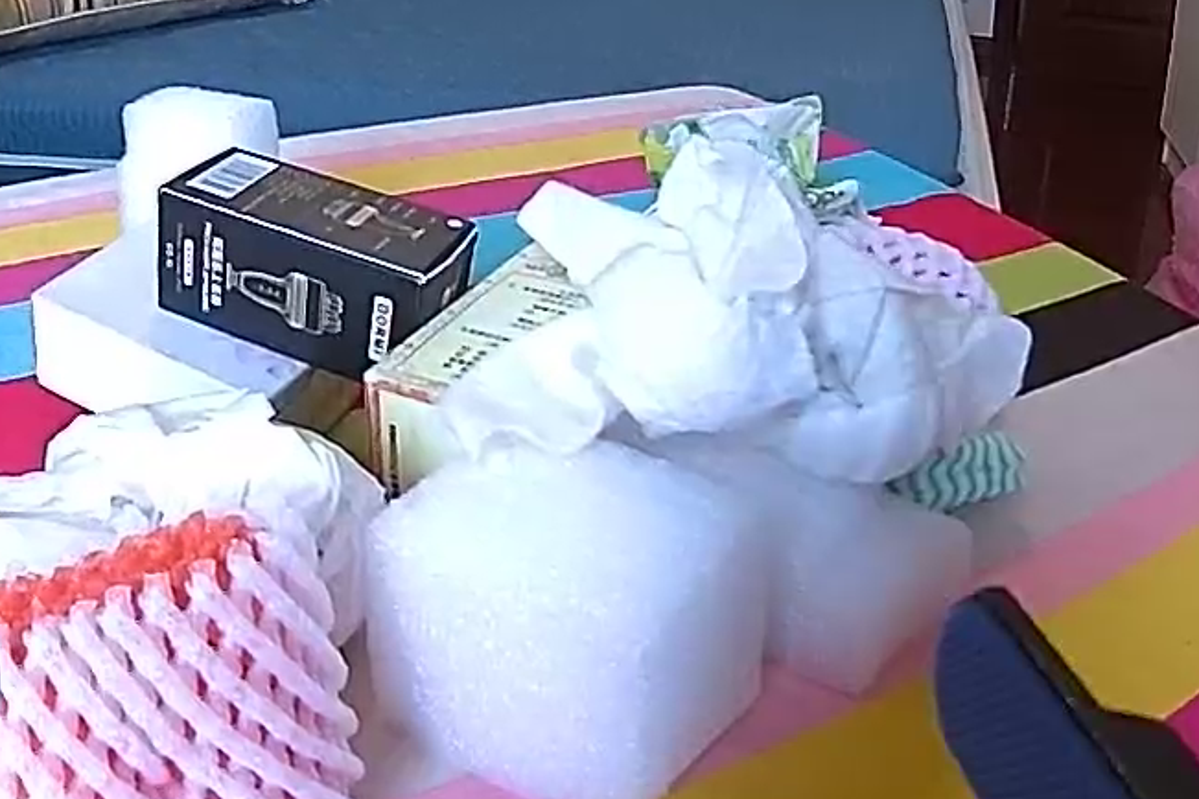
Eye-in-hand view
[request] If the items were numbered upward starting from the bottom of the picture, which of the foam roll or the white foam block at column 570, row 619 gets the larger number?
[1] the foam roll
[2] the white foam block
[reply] [1] the foam roll
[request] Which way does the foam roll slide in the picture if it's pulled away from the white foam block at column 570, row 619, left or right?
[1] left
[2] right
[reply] [1] left
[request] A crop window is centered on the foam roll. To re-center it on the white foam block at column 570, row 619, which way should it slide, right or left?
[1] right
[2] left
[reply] [1] right
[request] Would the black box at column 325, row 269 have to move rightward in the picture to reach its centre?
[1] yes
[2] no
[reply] [1] yes
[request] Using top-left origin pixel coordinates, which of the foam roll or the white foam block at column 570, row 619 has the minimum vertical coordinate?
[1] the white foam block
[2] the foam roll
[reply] [2] the foam roll
